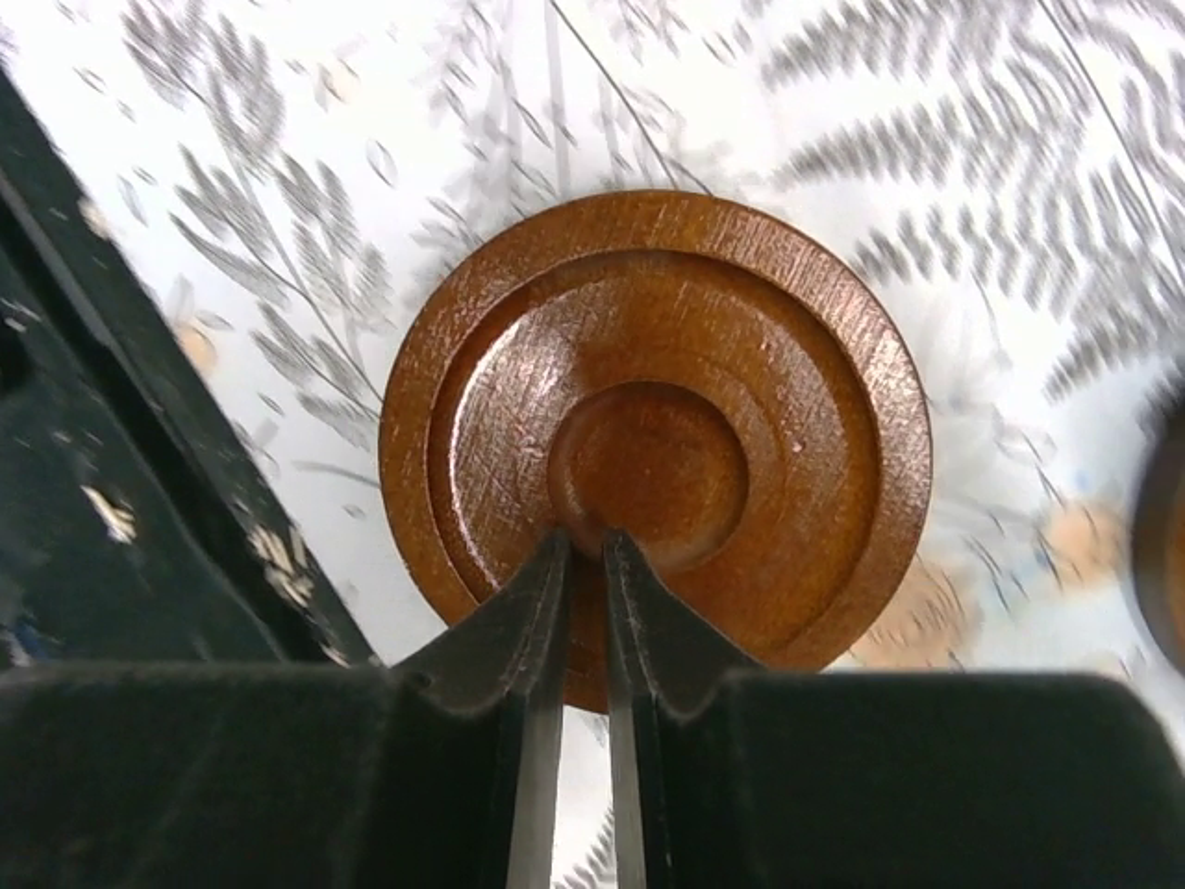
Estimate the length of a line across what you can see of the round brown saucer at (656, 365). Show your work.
True size ~ 10.7 cm
Edges: (383, 495), (919, 390)
Apparent size = sqrt((919 - 383)**2 + (495 - 390)**2) = 546 px
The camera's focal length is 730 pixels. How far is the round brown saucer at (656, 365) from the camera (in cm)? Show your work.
Distance = focal length * true size / apparent size = 730 * 10.7 / 546 = 14.3 cm
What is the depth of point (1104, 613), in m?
0.151
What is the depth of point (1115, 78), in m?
0.125
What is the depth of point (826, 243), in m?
0.138
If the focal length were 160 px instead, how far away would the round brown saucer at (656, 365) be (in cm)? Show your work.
Distance = focal length * true size / apparent size = 160 * 10.7 / 546 = 3.1 cm
